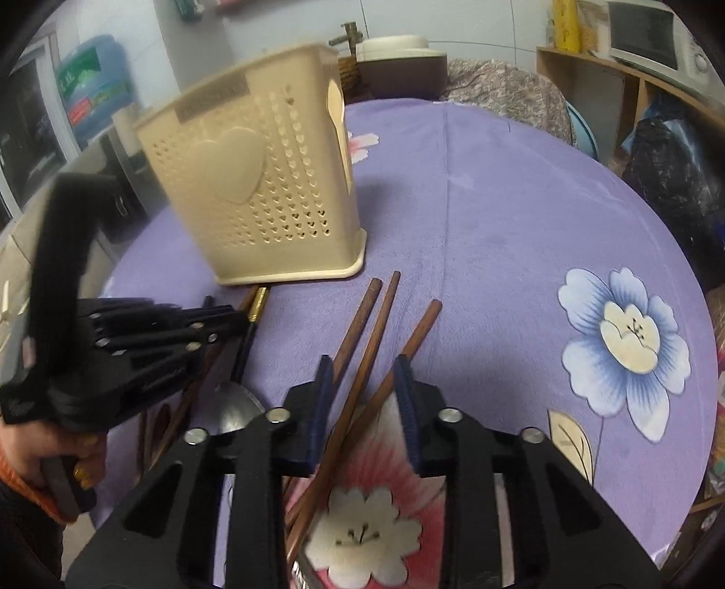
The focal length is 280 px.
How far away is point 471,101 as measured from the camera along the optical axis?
1.816ft

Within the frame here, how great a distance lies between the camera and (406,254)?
0.21 meters

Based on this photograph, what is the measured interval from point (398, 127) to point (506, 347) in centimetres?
39.2

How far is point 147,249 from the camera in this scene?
31.6 centimetres

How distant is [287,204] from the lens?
16.3cm

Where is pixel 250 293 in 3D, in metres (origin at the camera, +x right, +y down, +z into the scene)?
(-0.089, 0.001, 0.208)

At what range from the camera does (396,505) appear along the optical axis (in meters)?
0.11

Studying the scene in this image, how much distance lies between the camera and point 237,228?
0.18m

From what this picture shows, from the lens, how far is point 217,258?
20.2 centimetres

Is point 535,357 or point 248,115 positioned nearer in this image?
point 248,115

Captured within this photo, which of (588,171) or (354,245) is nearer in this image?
(354,245)

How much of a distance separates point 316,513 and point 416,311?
0.444 ft

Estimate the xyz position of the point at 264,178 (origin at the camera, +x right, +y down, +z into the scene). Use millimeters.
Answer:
(-59, -68, 149)

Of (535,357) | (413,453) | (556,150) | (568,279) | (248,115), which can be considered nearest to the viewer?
(413,453)

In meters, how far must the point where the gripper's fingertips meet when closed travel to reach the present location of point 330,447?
0.05

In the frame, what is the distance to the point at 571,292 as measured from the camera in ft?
0.53

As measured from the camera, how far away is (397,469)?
0.391ft

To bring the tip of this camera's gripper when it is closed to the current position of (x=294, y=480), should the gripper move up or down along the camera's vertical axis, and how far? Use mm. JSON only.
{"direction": "down", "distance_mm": 65}

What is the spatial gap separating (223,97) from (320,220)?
0.10m

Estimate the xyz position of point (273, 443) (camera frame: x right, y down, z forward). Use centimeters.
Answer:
(-2.6, 4.3, 6.8)

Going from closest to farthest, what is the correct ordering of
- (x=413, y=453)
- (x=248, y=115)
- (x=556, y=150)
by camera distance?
(x=413, y=453) → (x=248, y=115) → (x=556, y=150)

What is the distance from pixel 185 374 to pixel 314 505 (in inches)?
3.60

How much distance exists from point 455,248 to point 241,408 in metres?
0.18

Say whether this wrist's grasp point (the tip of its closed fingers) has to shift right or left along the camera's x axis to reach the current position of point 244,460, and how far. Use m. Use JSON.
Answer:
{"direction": "left", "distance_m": 0.032}

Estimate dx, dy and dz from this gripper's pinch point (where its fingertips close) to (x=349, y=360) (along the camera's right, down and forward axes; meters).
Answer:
(-0.009, 0.004, 0.034)

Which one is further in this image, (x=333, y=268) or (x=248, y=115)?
(x=333, y=268)

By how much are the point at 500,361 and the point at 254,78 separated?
20.6 cm
